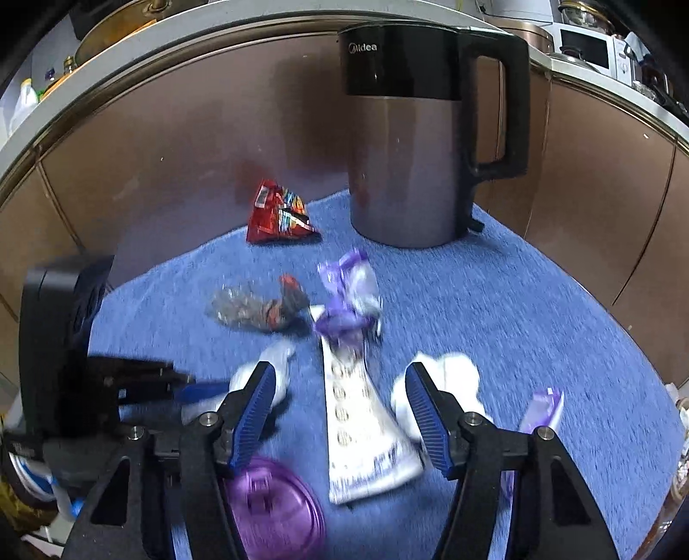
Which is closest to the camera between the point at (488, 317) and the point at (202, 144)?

the point at (488, 317)

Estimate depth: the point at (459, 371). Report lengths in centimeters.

14.2 cm

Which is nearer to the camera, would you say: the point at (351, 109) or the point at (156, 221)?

the point at (351, 109)

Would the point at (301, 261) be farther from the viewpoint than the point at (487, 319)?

yes

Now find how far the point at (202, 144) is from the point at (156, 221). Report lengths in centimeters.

12.7 cm

